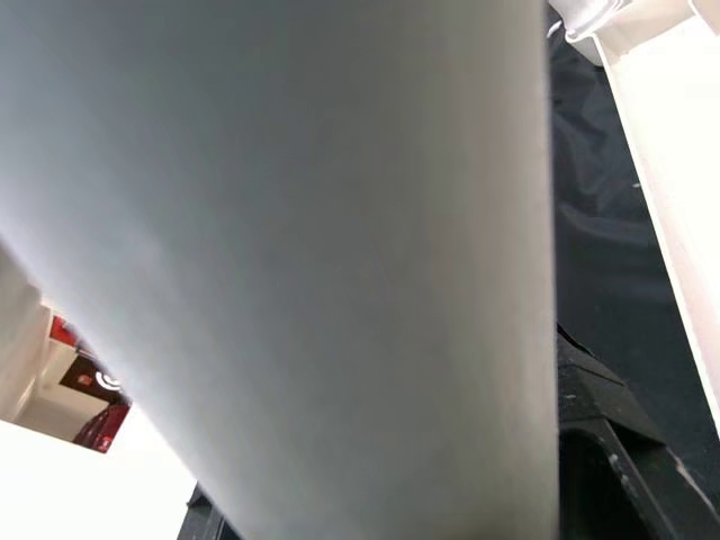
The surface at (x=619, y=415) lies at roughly 66 mm from the camera.
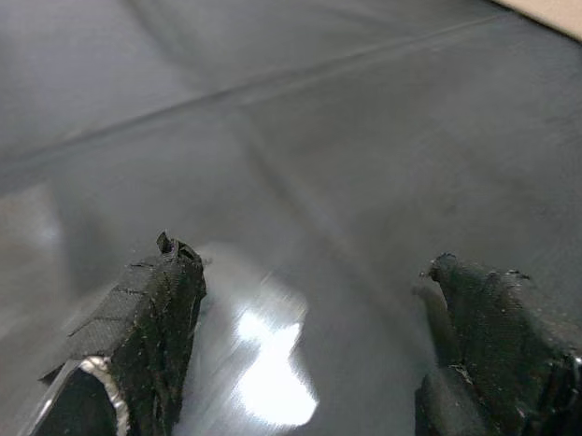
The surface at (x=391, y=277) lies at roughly 136 mm from the camera.
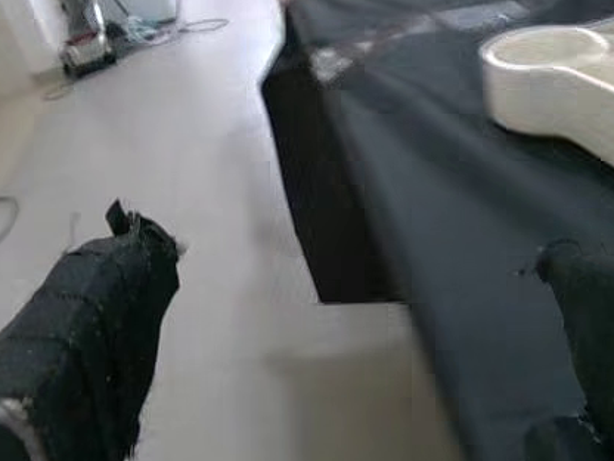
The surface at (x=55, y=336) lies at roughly 69 mm from the camera.
